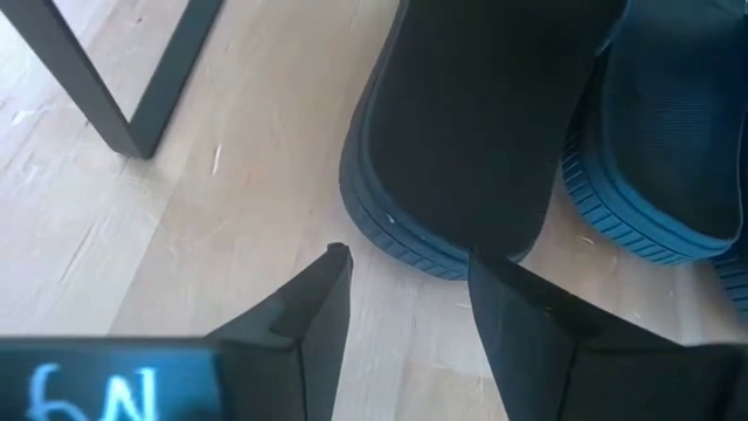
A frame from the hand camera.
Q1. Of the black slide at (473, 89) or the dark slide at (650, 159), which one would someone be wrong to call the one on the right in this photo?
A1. the black slide

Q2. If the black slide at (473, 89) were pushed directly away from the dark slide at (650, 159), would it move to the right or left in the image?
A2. left

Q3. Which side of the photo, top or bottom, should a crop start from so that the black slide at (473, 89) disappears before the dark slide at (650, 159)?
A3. top

